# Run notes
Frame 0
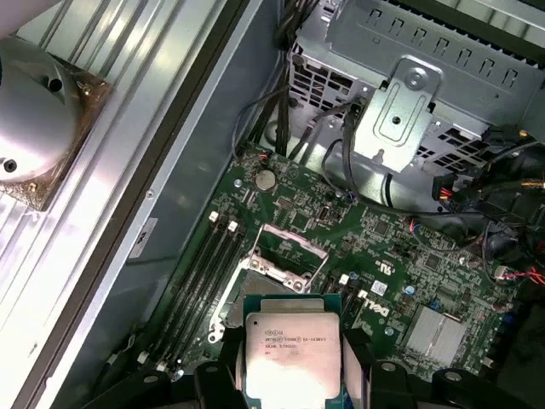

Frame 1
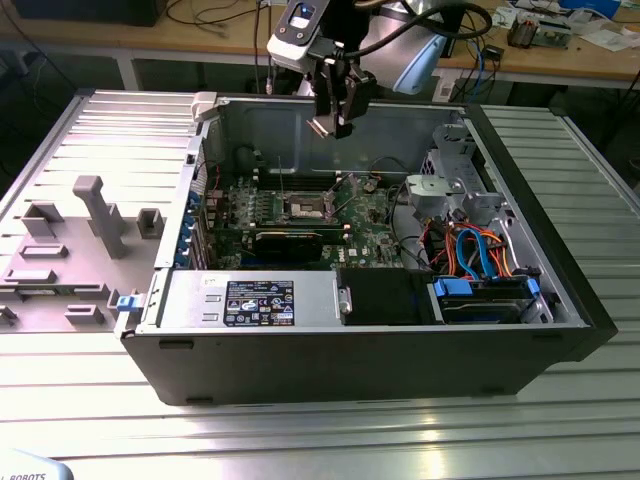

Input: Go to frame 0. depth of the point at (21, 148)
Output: 322 mm
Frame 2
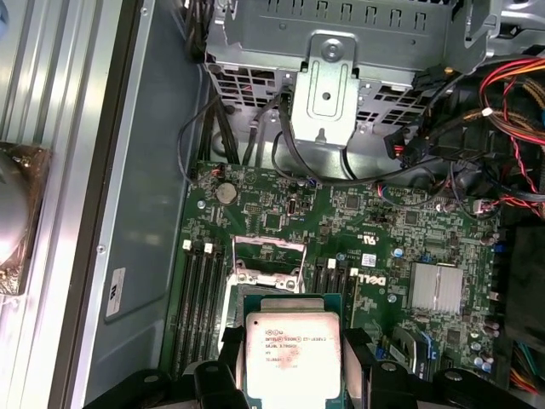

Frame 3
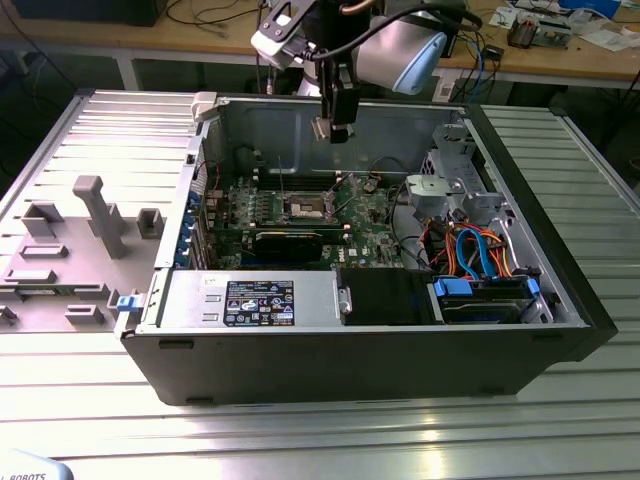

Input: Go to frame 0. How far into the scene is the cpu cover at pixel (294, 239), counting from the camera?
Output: 331 mm
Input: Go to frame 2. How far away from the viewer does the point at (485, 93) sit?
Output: 230 mm
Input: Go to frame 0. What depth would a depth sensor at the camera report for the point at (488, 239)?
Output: 313 mm
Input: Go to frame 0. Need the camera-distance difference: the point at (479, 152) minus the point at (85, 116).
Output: -93 mm
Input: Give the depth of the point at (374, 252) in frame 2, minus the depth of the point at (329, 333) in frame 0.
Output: 177 mm
